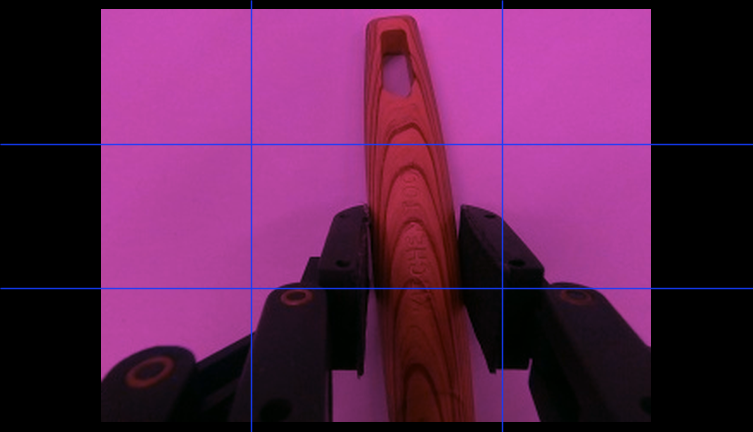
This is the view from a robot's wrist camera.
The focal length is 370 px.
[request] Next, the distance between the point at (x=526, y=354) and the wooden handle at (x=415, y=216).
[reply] 3.7 cm
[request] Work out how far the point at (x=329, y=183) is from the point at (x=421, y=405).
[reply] 6.6 cm
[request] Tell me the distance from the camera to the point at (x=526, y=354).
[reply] 7.6 cm
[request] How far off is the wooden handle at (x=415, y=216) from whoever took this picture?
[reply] 8.9 cm
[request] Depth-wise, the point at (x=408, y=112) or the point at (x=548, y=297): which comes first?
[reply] the point at (x=548, y=297)
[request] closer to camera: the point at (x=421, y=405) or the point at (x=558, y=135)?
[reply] the point at (x=421, y=405)
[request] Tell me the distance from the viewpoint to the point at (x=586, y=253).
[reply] 10.5 cm
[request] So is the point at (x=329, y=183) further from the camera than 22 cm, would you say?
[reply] no
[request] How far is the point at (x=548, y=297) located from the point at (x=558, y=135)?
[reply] 6.2 cm
